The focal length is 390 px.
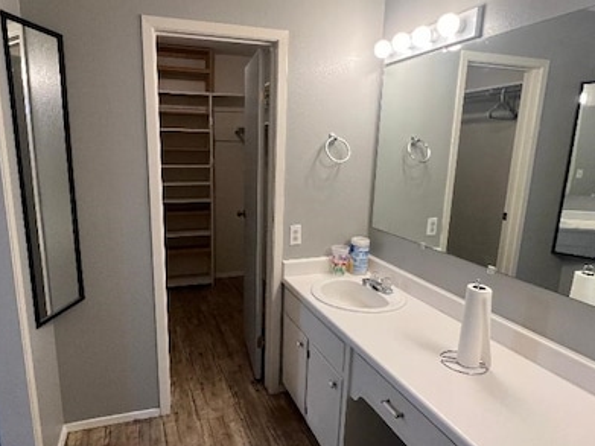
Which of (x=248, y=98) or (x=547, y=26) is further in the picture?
(x=248, y=98)

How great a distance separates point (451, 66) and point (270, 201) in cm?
109

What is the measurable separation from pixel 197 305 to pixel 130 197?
2059 millimetres

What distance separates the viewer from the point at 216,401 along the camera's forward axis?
229 centimetres

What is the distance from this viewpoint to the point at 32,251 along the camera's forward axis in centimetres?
147

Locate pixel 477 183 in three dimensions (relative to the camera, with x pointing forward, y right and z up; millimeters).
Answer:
(1729, 754, 165)

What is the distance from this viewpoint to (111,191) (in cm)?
183

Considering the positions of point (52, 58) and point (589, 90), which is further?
point (52, 58)

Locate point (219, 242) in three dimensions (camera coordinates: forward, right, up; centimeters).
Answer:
(442, -92, -24)

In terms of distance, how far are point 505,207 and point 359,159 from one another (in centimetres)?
89

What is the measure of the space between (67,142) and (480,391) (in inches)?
74.6

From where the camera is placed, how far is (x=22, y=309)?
1.34m

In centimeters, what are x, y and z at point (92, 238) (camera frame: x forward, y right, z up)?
(183, -102, -8)

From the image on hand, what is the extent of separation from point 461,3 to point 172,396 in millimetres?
2558

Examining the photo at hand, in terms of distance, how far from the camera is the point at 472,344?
1351mm

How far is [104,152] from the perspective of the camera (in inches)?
70.3

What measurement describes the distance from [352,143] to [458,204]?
2.34ft

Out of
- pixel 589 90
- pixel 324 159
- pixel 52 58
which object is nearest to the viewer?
pixel 589 90

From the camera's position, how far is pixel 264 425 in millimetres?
2120

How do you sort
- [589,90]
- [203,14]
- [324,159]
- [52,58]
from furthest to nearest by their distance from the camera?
[324,159]
[203,14]
[52,58]
[589,90]

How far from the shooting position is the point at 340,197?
2294 millimetres

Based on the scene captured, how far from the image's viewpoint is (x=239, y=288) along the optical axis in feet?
13.7

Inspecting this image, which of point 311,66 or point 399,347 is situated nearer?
point 399,347
